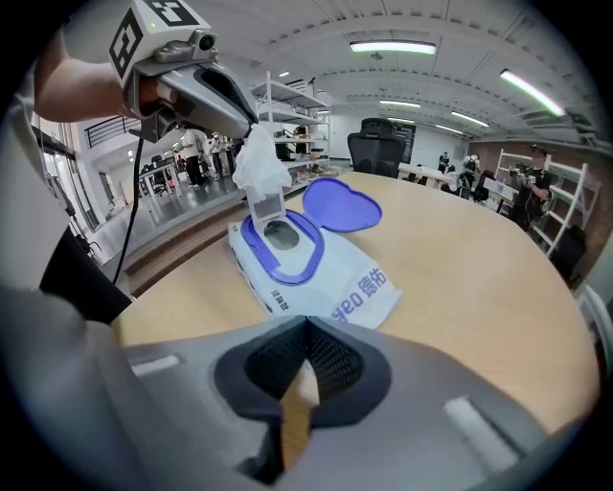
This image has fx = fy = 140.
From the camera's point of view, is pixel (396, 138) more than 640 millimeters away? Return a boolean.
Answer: True
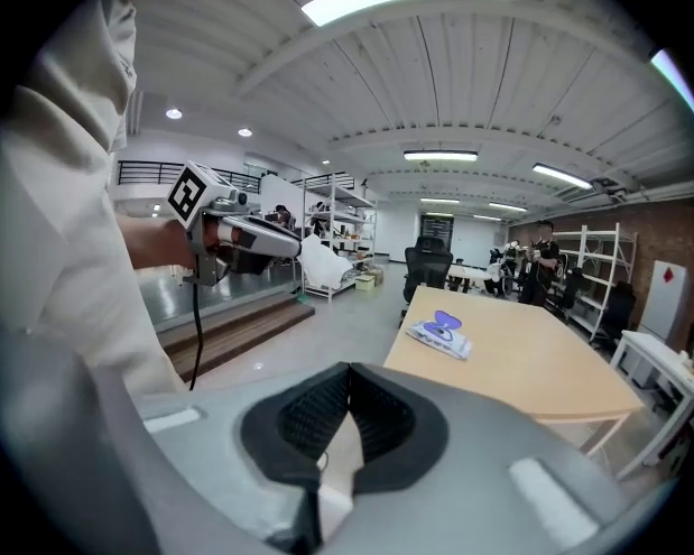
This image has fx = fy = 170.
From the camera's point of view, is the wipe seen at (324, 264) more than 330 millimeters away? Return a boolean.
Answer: False
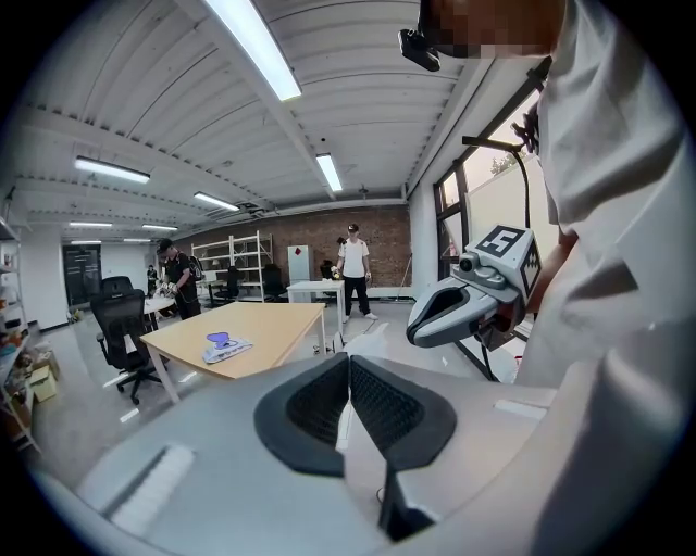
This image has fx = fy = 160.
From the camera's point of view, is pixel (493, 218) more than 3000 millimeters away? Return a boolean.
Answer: False
